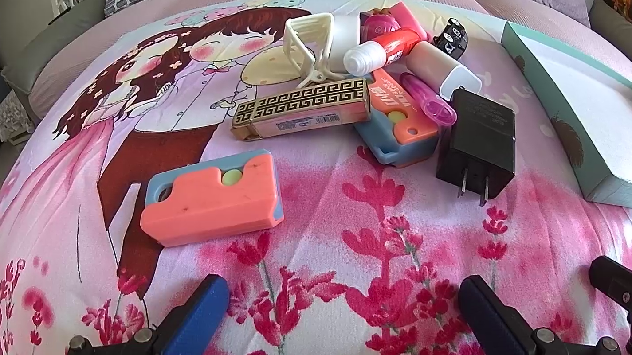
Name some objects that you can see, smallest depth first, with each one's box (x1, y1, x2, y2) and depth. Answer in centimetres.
- orange and blue toy: [140, 149, 283, 247]; 11.1 cm
- black power adapter: [436, 88, 515, 206]; 11.8 cm
- pink plastic tube: [400, 73, 457, 127]; 12.5 cm
- orange and blue toy: [354, 69, 439, 168]; 13.2 cm
- red glue bottle: [343, 27, 423, 77]; 14.9 cm
- cream plastic holder: [283, 13, 346, 88]; 15.0 cm
- small black device: [433, 18, 468, 60]; 18.8 cm

